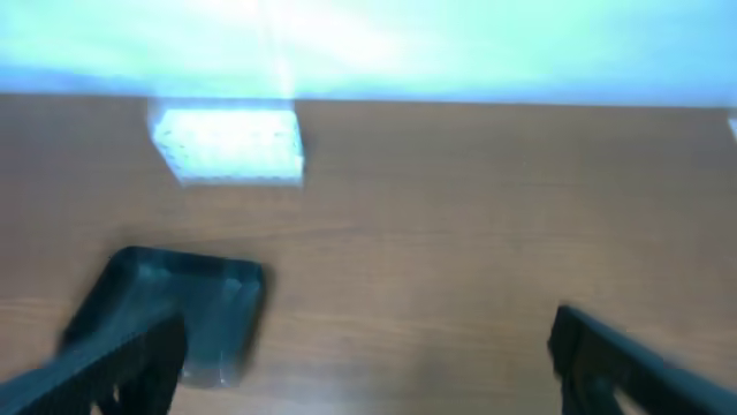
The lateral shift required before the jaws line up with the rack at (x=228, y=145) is 7.3 inches to the left.
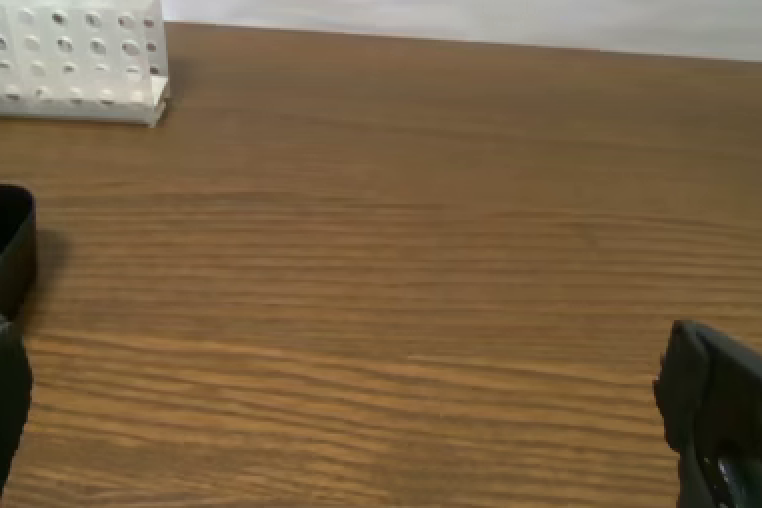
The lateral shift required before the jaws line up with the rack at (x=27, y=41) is 8.7 inches to the left.
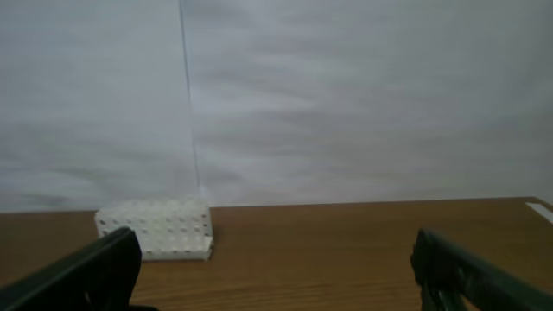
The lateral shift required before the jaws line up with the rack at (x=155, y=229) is 8.1 inches to the left.
